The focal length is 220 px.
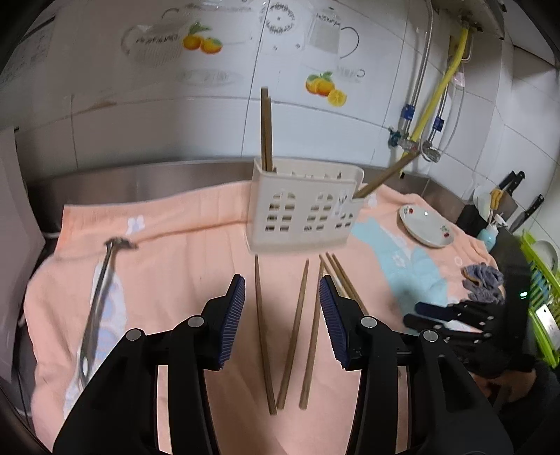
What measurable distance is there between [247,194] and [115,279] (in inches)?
10.44

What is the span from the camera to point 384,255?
407 mm

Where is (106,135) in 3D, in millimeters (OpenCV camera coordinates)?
(-296, -153, 249)

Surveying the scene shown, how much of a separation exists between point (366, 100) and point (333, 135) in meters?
0.117

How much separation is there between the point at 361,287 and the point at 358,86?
1.299 feet

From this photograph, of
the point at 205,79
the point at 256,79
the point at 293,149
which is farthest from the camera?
the point at 293,149

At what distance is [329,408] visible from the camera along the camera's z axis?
0.167m

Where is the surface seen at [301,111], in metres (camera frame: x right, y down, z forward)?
(0.037, -0.216, 0.366)

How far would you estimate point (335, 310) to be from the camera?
0.087 meters

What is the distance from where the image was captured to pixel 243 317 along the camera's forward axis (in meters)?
0.248

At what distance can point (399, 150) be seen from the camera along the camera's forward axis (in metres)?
0.516

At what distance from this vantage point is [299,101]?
0.350m

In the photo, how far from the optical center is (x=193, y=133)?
0.320m

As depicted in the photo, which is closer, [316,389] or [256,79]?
[316,389]

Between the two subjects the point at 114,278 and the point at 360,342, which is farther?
the point at 114,278

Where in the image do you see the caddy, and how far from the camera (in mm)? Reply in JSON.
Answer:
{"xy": [301, 214], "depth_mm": 317}

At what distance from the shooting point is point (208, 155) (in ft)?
1.164

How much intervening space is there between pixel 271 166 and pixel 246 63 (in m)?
0.196
